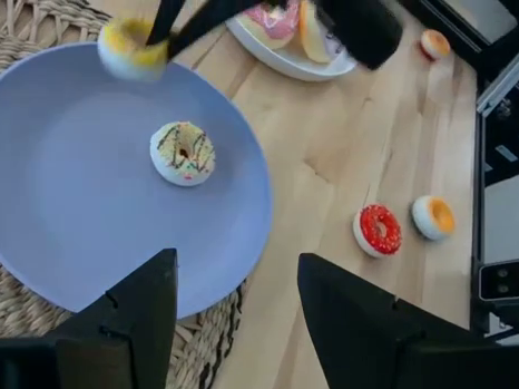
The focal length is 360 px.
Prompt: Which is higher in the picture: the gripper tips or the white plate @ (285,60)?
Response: the white plate @ (285,60)

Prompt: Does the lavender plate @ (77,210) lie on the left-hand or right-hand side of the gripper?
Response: left

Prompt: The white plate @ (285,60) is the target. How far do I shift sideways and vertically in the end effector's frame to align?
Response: right: 2.5 inches, up: 2.6 inches

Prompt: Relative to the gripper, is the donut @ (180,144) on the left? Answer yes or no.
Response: yes

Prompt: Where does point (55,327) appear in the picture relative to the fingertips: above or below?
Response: below

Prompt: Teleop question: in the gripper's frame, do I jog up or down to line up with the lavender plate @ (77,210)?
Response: down

